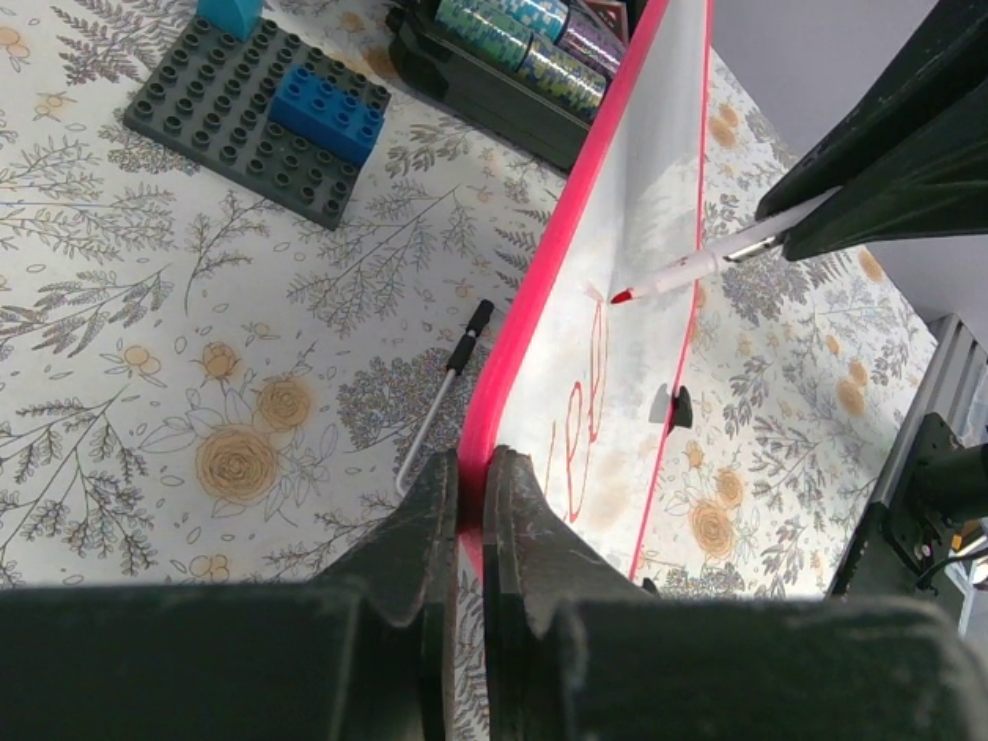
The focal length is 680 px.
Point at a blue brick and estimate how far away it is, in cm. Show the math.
Pixel: (313, 109)
Edge pixels: (279, 89), (375, 142)
Span in the image = √((375 - 279)² + (142 - 89)²) = 110 px
Actual span ≈ 6.2 cm
Distance from the camera = focal length × actual span / span in the image = 680 × 6.2 / 110 = 38.3 cm
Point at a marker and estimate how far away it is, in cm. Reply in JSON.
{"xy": [744, 244], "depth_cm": 21.6}
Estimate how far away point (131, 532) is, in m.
0.299
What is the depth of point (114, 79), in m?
0.379
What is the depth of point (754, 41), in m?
0.813
